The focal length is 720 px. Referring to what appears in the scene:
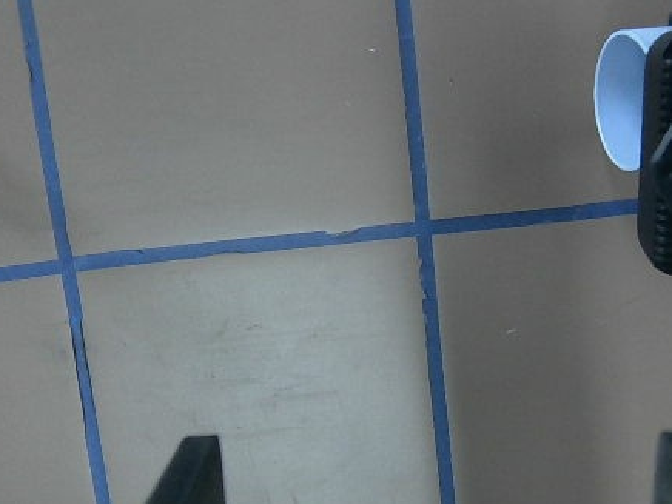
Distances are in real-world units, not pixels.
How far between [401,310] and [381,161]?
98 mm

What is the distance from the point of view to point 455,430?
0.476 meters

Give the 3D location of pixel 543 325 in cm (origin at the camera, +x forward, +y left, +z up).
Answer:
(46.2, -13.5, -4.8)

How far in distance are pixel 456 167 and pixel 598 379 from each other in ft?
0.551

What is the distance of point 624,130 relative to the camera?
0.413m

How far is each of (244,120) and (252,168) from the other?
31 millimetres

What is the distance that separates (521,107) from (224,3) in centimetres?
19.8

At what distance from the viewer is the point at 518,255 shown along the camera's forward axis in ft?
1.508

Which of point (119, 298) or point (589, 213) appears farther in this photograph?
point (119, 298)

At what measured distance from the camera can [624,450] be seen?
0.464 m

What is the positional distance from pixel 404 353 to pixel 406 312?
0.028 meters

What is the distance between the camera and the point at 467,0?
448 mm

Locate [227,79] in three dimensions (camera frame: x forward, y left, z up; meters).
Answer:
(0.469, 0.069, 0.110)

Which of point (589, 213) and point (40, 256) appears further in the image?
point (40, 256)

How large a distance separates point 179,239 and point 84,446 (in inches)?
6.29

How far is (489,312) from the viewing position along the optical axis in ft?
1.526

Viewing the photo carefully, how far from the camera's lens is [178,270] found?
19.09 inches

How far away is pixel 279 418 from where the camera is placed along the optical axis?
1.600 feet

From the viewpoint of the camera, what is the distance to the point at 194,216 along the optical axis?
0.480 m

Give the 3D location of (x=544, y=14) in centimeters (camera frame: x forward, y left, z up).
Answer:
(44.3, -12.9, 14.7)
